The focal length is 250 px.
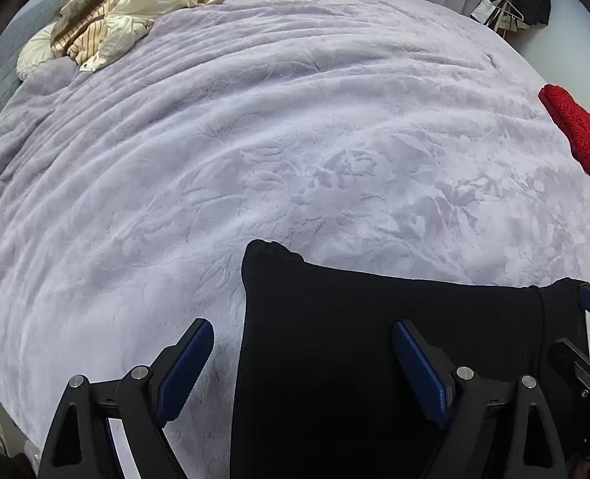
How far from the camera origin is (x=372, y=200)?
0.180 metres

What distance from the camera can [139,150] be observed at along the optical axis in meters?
0.212

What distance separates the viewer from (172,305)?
0.148 metres

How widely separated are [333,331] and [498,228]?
17.9 cm

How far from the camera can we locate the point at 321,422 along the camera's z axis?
0.324 feet

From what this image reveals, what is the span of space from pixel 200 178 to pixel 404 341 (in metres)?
0.187

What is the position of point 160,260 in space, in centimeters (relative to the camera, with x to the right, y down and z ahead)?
(-9.9, 1.4, 16.4)

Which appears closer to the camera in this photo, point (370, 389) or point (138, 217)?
point (370, 389)

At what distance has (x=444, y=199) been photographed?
180 millimetres

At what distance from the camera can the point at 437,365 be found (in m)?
0.073

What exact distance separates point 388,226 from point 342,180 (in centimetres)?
5.0

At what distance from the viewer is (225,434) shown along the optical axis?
0.112 meters

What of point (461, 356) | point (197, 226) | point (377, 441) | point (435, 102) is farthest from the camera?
point (435, 102)

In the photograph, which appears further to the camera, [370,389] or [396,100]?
[396,100]

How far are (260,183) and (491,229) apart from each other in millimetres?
202

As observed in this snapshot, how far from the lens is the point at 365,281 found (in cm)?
13.6

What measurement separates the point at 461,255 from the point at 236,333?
171 millimetres

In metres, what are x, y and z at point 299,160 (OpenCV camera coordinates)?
(0.004, -0.065, 0.198)

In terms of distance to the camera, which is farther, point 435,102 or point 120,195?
point 435,102

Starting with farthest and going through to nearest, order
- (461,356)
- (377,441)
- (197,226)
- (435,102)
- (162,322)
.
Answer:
(435,102) > (197,226) > (162,322) > (461,356) > (377,441)

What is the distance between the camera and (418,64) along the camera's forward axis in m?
0.272

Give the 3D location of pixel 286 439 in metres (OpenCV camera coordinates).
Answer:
(-0.005, 0.099, 0.095)
